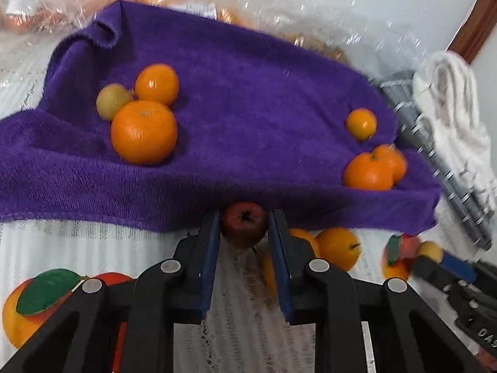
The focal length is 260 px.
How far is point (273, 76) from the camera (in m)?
0.281
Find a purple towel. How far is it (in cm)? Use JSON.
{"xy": [260, 109], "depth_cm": 22.9}
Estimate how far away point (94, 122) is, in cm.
14.5
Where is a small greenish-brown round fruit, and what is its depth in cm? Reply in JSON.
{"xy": [114, 96], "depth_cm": 14.6}
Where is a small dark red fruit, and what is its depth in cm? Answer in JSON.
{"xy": [243, 224], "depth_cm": 11.7}
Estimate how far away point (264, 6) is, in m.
0.293
